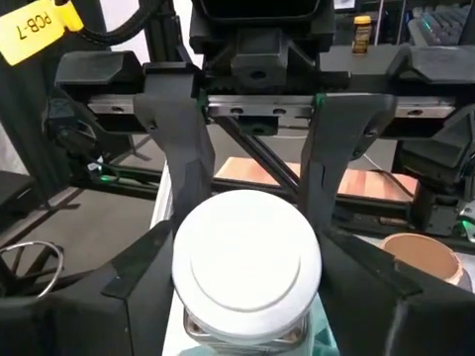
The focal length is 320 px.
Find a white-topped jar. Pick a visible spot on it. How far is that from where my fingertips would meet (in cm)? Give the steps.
Where the fingertips would meet: pixel (246, 233), depth ≈ 10.9 cm
White-topped jar: pixel (245, 257), depth ≈ 9.0 cm
Forward = object depth - fingertip depth = 9.0 - 10.9 = -1.9 cm
Right of the fingertips ≈ -0.2 cm
Down from the fingertips ≈ 0.3 cm
Straight-line distance = sqrt(forward^2 + right^2 + down^2) = sqrt((-1.9)^2 + (-0.2)^2 + 0.3^2) = 1.9 cm
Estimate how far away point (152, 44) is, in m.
0.427
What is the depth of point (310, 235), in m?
0.092
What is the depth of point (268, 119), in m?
0.173
